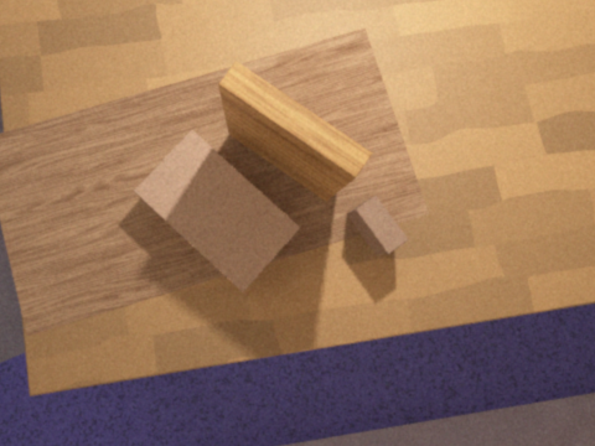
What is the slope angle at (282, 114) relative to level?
0°
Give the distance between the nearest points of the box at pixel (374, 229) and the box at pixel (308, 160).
2.9 centimetres
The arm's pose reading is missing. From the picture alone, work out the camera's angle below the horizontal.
85°
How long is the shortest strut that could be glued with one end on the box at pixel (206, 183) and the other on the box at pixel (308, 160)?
3.1 centimetres
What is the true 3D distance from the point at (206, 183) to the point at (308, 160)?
14.9 centimetres
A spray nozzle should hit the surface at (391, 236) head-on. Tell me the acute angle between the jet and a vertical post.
0°
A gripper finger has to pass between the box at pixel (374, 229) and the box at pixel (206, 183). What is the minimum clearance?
6.3 centimetres
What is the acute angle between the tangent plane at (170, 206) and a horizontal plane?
0°
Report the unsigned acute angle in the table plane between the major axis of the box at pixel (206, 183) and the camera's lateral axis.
42°
